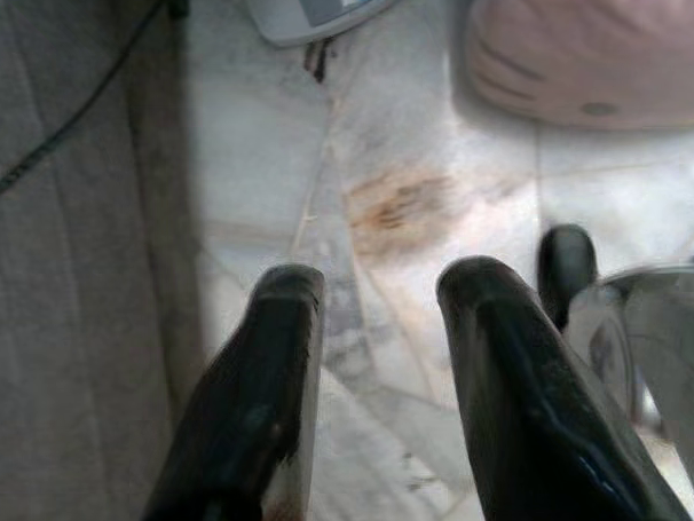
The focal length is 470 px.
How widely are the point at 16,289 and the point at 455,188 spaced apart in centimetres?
49.4

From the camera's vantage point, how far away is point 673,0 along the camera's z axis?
311 mm

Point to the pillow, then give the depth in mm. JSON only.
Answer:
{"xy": [590, 49], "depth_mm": 363}

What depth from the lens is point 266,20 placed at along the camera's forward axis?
0.606m

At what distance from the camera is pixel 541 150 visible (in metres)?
0.597

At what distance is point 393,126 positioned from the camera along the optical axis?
2.064 ft

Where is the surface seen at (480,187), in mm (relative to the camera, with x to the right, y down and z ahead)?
(178, -98, 616)

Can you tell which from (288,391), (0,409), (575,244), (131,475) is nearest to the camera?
(288,391)

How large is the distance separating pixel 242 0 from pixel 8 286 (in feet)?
1.673

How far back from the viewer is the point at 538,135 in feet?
1.951

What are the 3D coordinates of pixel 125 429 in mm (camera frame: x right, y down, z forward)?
(-180, 138, 380)

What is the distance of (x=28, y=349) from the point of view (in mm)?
320

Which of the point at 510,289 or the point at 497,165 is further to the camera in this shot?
the point at 497,165

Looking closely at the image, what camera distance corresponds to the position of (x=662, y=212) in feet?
1.906

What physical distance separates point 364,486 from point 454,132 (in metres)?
0.520

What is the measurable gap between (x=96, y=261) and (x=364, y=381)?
0.414 meters

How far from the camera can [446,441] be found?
65.6 cm

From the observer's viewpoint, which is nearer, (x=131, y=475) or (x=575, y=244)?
(x=131, y=475)
